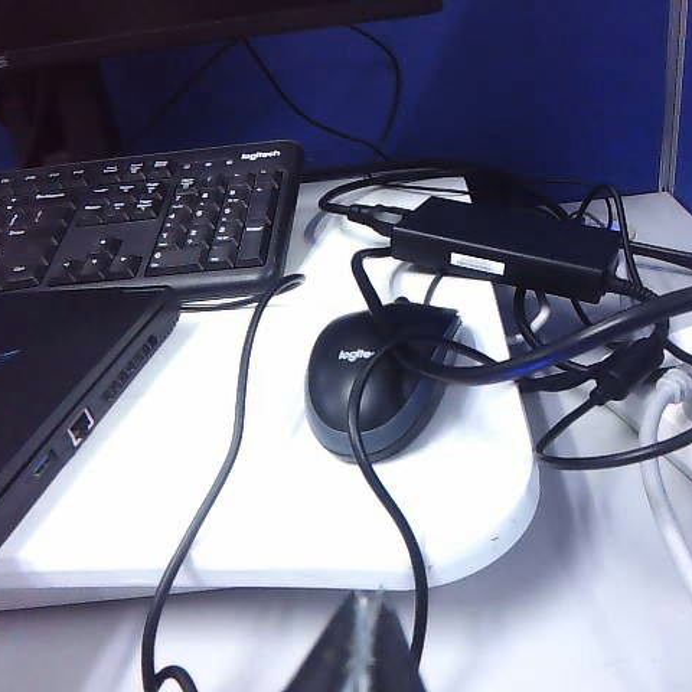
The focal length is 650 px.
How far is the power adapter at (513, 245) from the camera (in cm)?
38.9
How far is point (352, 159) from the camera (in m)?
0.619
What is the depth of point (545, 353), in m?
0.189
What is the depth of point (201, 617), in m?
0.247
